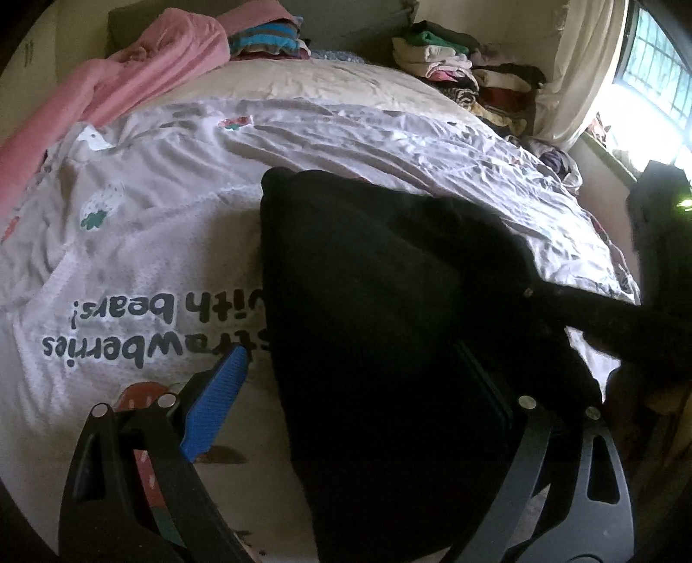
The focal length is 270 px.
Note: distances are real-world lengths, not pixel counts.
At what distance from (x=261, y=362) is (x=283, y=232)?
76 mm

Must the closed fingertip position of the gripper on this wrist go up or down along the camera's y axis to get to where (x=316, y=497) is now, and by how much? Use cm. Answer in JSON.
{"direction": "down", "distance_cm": 7.8}

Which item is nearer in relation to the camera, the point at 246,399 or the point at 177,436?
the point at 177,436

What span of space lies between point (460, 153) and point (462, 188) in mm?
147

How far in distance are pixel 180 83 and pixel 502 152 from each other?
3.268ft

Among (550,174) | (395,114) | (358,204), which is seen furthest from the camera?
(550,174)

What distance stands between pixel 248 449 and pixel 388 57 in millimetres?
2049

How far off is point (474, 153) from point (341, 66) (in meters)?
0.96

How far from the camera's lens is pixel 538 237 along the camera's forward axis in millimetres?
299

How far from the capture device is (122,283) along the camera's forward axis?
147mm

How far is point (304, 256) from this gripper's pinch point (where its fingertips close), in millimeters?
50

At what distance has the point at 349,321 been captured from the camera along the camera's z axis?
0.390ft

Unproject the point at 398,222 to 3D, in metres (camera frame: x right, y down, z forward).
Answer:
(0.034, -0.034, 0.168)

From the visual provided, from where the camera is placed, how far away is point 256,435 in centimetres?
11.9

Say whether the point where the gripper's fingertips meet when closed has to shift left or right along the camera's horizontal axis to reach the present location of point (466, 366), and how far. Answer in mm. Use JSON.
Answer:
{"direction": "right", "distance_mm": 47}

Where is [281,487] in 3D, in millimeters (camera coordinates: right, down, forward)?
(-33, 110, 103)

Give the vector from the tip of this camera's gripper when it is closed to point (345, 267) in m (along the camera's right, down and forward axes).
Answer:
(0.000, -0.039, 0.004)

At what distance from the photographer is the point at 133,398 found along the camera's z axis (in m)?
0.11

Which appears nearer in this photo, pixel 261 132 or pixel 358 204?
pixel 358 204

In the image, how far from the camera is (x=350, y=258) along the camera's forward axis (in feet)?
0.45

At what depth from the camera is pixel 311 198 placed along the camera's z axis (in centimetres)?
16.1

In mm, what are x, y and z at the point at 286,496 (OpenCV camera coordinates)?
(-31, 114, 100)

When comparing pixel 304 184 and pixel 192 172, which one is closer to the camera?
pixel 304 184

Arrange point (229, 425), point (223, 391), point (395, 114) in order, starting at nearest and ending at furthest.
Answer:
point (223, 391) → point (229, 425) → point (395, 114)

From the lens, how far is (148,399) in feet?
0.37

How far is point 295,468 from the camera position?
111 mm

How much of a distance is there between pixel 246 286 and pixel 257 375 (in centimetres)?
6.2
